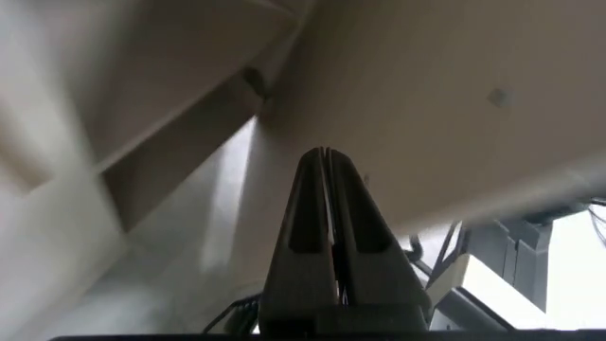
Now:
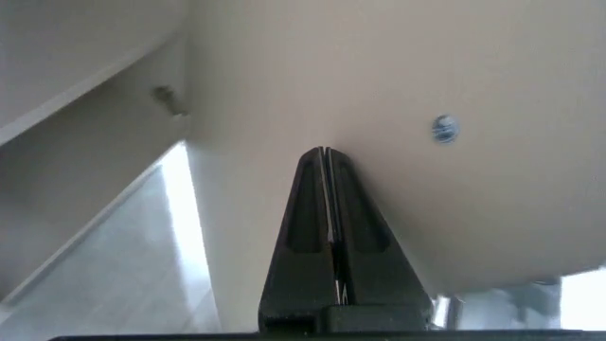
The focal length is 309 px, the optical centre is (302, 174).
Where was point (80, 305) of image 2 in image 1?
[170, 254]
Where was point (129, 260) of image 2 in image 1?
[208, 221]
